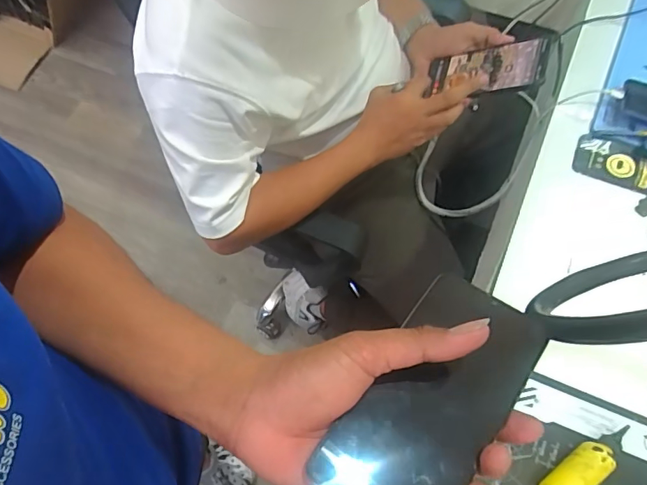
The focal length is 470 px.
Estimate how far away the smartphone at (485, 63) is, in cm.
66.9
